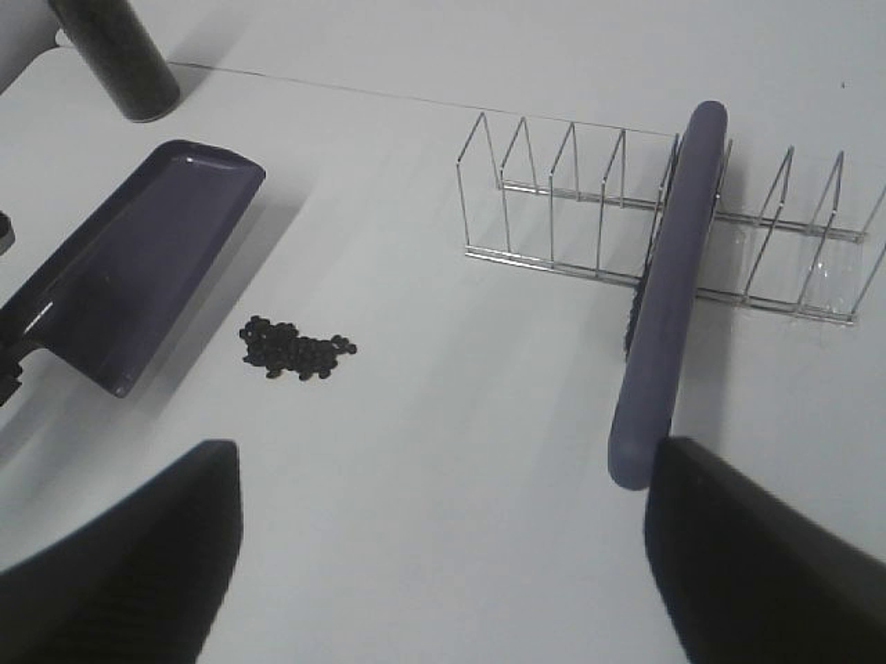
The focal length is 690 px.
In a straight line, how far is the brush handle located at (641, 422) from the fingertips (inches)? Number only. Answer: 10.0
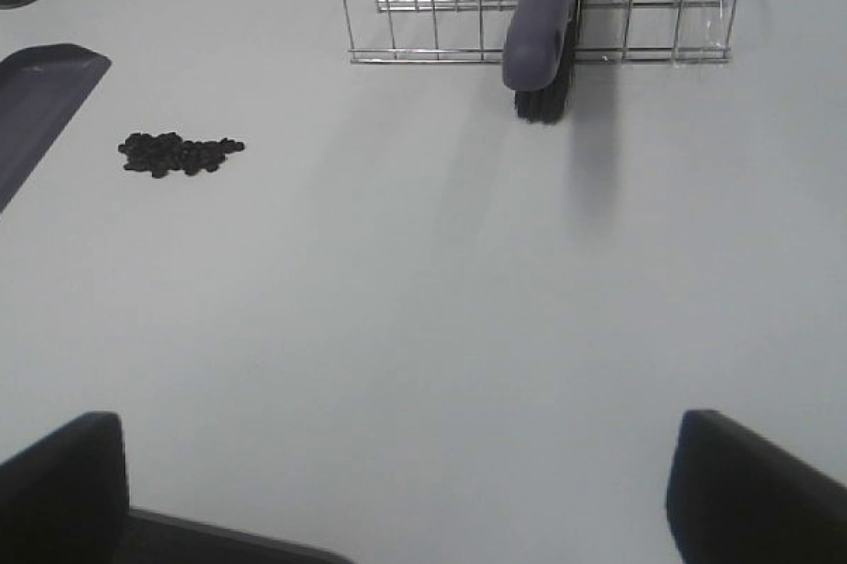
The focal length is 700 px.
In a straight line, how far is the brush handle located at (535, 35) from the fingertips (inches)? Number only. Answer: 11.4
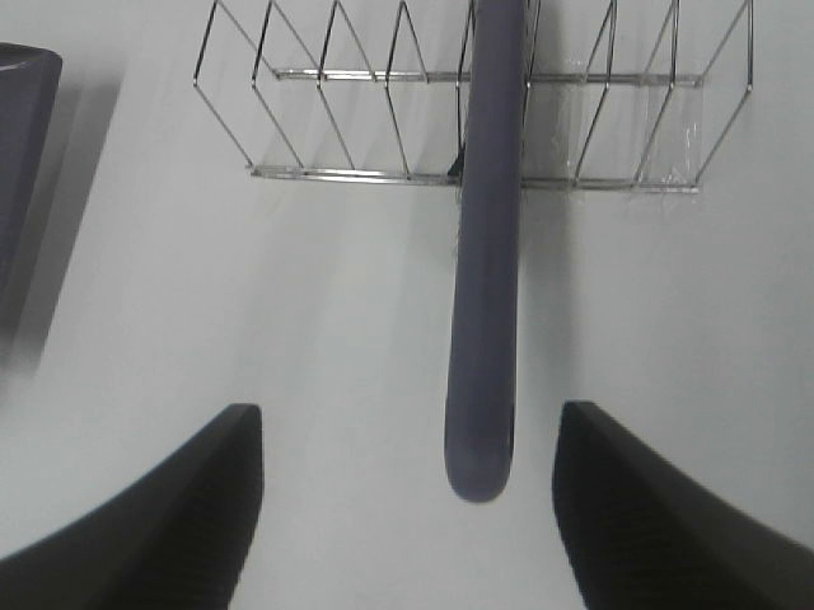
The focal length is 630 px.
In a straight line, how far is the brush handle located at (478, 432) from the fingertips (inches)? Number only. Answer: 5.5
